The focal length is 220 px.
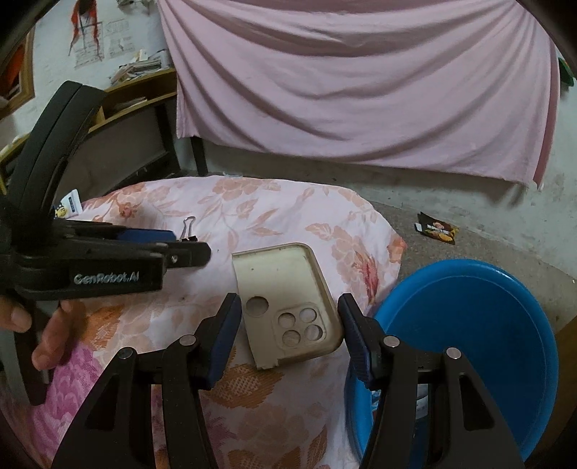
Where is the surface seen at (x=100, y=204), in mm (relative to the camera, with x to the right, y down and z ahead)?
(-275, -53, 238)

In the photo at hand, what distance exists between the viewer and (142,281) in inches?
3.24

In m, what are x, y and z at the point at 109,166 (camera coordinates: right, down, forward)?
(-1.018, -0.425, 0.925)

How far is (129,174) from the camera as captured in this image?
42.24 inches

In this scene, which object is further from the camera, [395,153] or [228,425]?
[395,153]

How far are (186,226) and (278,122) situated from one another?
31.69 inches

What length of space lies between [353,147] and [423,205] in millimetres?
465

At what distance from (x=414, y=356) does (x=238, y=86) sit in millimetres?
1025

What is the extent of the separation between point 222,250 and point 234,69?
93.1 centimetres

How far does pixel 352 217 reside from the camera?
0.20 meters

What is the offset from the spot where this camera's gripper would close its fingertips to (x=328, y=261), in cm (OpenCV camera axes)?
(2.8, -2.2, 2.1)

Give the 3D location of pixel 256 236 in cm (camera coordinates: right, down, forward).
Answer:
(-2.3, -0.3, 17.2)

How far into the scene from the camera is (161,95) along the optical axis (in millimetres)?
839

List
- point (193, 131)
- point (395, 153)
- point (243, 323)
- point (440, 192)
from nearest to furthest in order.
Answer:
point (243, 323), point (395, 153), point (440, 192), point (193, 131)

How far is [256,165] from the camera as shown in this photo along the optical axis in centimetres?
115.7

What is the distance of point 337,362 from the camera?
111mm

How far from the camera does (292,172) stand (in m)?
1.11

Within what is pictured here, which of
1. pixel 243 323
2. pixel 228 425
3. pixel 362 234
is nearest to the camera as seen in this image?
pixel 228 425

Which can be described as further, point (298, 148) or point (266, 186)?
point (298, 148)

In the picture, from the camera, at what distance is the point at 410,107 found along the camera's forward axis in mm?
612

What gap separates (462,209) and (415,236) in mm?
321

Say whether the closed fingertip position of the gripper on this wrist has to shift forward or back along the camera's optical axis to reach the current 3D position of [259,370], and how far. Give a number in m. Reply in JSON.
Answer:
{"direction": "back", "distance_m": 0.033}

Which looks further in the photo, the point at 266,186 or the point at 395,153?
the point at 395,153

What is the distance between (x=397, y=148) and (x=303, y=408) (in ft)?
2.88

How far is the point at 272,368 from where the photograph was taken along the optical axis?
9.7 cm

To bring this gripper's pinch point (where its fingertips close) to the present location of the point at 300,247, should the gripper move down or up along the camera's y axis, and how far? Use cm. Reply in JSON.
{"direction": "up", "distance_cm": 3.2}

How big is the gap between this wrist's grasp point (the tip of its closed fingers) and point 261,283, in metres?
0.02
